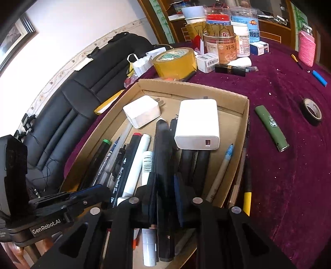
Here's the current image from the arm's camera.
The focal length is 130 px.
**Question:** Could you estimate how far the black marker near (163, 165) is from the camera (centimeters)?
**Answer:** 13.6cm

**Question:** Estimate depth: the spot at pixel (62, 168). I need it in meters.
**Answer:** 0.796m

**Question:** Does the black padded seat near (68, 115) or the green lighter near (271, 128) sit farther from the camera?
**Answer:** the black padded seat

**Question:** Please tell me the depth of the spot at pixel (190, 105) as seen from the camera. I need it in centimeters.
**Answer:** 14.7cm

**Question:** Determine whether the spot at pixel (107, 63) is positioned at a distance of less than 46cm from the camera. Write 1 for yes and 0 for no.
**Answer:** 0

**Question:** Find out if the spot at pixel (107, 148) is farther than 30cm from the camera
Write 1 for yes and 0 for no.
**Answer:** 0

